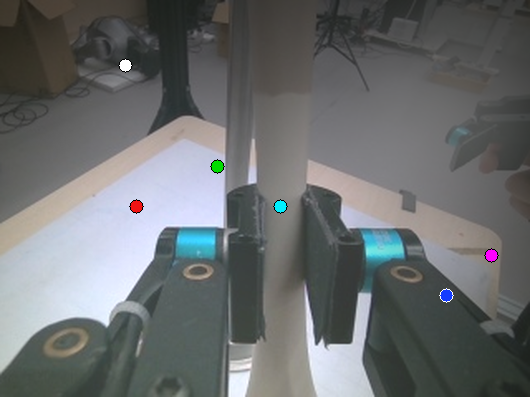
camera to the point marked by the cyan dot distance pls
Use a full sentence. The camera sees the point marked by the cyan dot at a depth of 91 mm.
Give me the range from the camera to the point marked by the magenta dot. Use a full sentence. From the lens, the point marked by the magenta dot is about 514 mm away.
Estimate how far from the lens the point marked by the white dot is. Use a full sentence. The range from the camera to the point marked by the white dot is 2306 mm.
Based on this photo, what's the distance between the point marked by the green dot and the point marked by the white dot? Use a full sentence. The distance from the point marked by the green dot to the point marked by the white dot is 2089 mm.
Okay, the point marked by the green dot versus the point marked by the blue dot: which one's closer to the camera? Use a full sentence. For the point marked by the green dot versus the point marked by the blue dot, closer to the camera is the point marked by the blue dot.
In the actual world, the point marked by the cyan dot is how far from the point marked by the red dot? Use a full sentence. The real-world distance between the point marked by the cyan dot and the point marked by the red dot is approximately 440 mm.
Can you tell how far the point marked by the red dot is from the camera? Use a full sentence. The depth of the point marked by the red dot is 491 mm.
